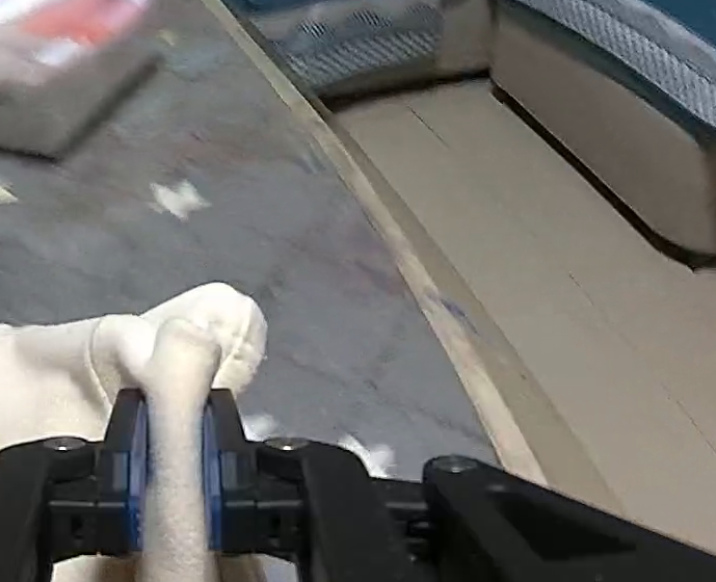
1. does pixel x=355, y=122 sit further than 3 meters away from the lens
Nope
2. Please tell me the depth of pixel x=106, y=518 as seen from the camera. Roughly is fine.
Somewhere near 0.09 meters.
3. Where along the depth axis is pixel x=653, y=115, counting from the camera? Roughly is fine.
Pixel x=653, y=115 sits about 1.27 meters away.
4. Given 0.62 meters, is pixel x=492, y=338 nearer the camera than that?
Yep
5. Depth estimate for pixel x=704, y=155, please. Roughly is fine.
It's 1.19 meters away.
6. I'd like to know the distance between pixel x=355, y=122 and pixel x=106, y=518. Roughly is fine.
Around 1.59 meters.
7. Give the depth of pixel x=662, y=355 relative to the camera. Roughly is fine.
Close to 1.20 meters.
